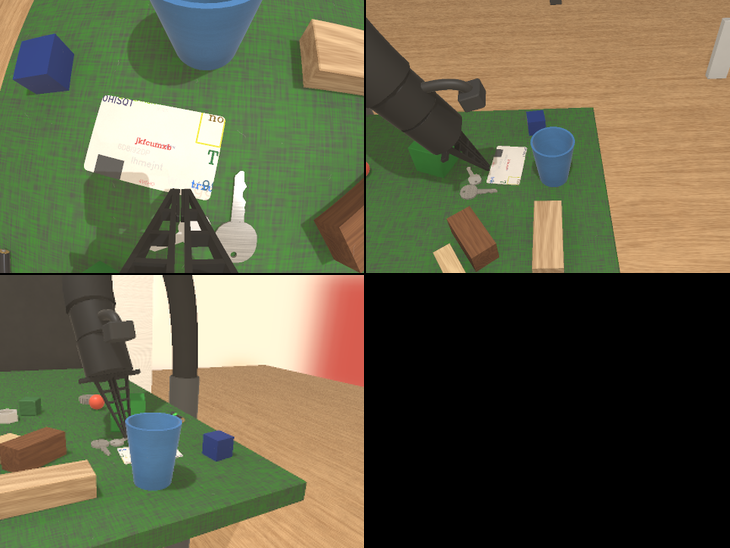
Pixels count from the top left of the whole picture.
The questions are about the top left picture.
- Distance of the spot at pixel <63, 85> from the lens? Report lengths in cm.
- Approximately 16.6 cm.
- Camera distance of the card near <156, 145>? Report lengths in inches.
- Approximately 6.3 in.
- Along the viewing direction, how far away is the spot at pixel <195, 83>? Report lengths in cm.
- Approximately 16.6 cm.
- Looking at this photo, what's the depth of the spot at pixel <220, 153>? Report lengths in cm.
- Approximately 15.6 cm.
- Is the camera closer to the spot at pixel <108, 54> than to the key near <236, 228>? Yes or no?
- No.
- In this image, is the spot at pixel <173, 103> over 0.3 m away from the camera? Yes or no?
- No.
